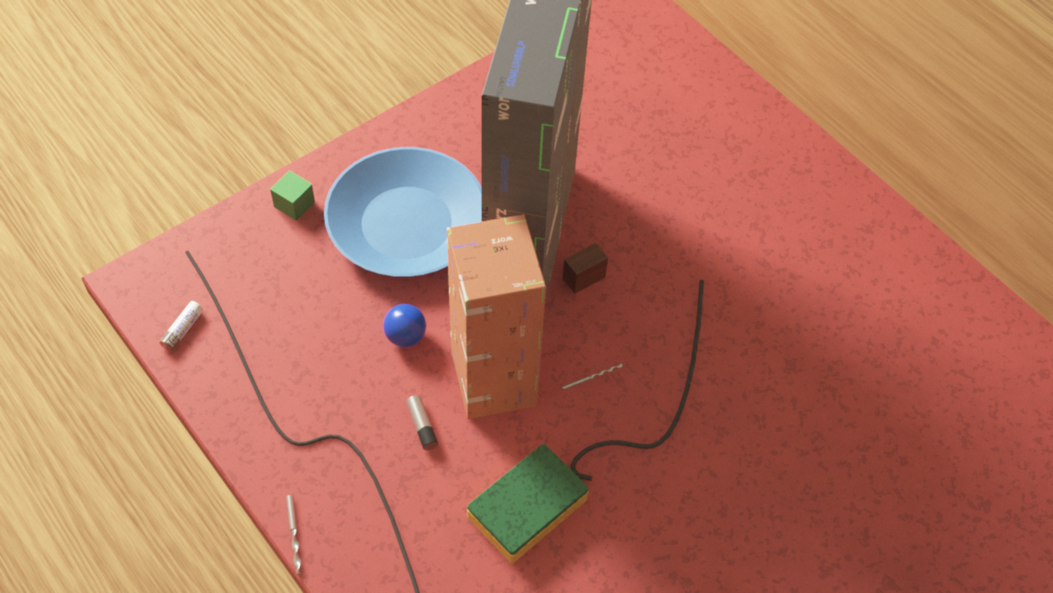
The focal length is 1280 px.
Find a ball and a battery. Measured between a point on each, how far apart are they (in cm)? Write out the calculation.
Ball: at (405, 325), depth ≈ 116.7 cm
Battery: at (422, 422), depth ≈ 113.9 cm
Gap in the image plane ≈ 8.7 cm
Depth gap = 116.7 - 113.9 = 2.8 cm
Distance = √(gap in the image plane² + depth gap²) = √(8.7² + 2.8²) = 9.1 cm
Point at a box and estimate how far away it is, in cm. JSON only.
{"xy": [496, 314], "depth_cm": 102.1}
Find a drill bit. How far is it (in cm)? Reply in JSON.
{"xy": [293, 531], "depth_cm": 108.8}
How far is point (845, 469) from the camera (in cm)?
114.2
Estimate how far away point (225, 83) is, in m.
2.28
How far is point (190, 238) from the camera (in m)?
1.26
